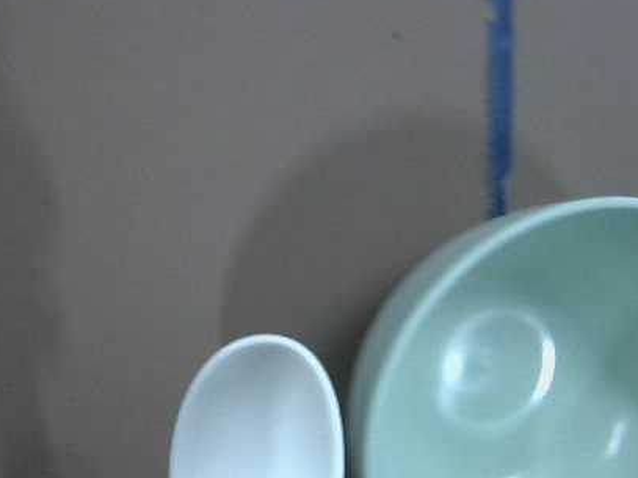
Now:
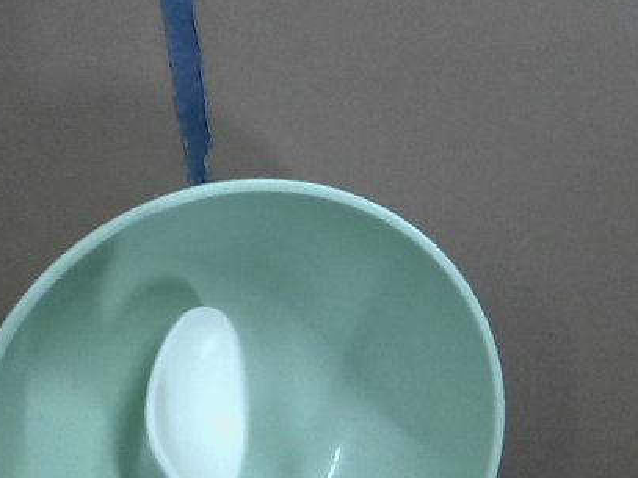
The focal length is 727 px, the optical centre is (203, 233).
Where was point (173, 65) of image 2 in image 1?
[490, 101]
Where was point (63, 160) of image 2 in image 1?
[395, 176]
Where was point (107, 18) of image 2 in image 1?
[444, 59]
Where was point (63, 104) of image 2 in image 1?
[401, 128]
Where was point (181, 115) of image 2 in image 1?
[491, 143]
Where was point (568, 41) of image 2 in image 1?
out of view
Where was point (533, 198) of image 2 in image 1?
out of view
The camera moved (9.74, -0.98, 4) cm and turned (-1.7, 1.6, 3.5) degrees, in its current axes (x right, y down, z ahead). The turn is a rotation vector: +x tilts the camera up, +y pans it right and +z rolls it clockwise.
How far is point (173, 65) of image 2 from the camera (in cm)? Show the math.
Match in image 1: (490, 101)
Lens distortion: small
Without the rotation = (490, 101) rotated by (1.7, -1.6, -3.5) degrees = (459, 63)
Disparity in x = 459 − 173 = 286 px
Pixels from centre = 459 − 203 = 256 px
Depth = (focal length × move right − pixels from centre × move ahead) ÷ disparity = (727 × 9.74 − 256 × 4) ÷ 286 = (7080.98 − 1024) ÷ 286 = 6056.98 ÷ 286 = 21.2 cm
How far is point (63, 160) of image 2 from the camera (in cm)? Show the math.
Match in image 1: (395, 176)
Lens distortion: small
Without the rotation = (395, 176) rotated by (1.7, -1.6, -3.5) degrees = (370, 144)
Disparity in x = 370 − 63 = 307 px
Pixels from centre = 370 − 203 = 167 px
Depth = (focal length × move right − pixels from centre × move ahead) ÷ disparity = (727 × 9.74 − 167 × 4) ÷ 307 = (7080.98 − 668) ÷ 307 = 6412.98 ÷ 307 = 20.9 cm
